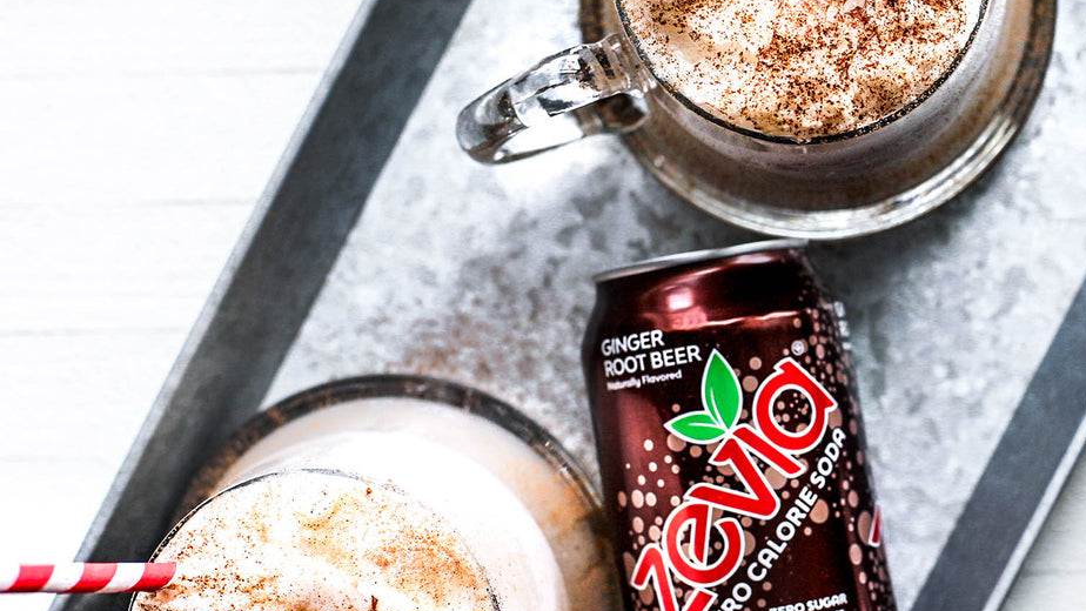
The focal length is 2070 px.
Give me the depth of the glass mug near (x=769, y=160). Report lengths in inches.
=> 17.9 in
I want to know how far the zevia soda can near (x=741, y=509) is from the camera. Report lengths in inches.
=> 17.6 in
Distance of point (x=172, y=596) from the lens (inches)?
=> 16.7 in
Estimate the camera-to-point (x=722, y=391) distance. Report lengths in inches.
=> 17.4 in
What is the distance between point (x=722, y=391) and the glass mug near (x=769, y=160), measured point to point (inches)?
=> 2.1 in
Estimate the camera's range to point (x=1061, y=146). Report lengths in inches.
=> 19.6 in
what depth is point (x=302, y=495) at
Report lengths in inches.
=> 16.7 in
